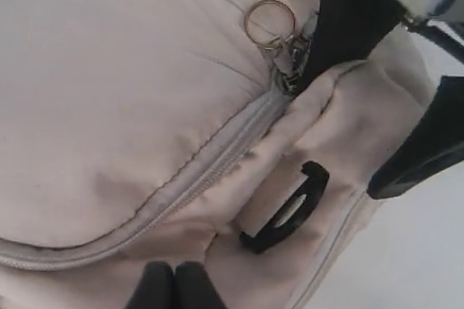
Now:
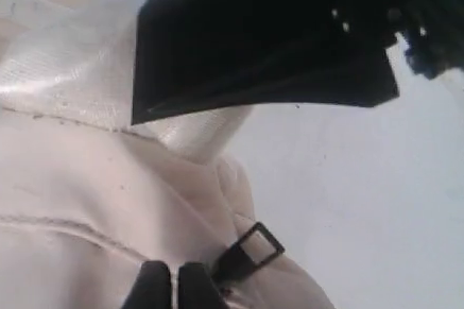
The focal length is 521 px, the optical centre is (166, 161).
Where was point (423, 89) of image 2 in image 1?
out of view
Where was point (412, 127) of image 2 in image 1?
out of view
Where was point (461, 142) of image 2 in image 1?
out of view
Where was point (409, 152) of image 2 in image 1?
out of view
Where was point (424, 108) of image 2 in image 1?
out of view
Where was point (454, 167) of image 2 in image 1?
out of view
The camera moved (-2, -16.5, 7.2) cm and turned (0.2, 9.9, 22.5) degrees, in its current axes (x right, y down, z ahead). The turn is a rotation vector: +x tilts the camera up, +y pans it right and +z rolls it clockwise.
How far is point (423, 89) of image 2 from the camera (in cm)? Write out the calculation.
Match in image 1: out of view, so can't triangulate
Depth ≈ 39.1 cm
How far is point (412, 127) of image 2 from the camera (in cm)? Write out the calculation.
Match in image 1: out of view, so can't triangulate
Depth ≈ 38.1 cm
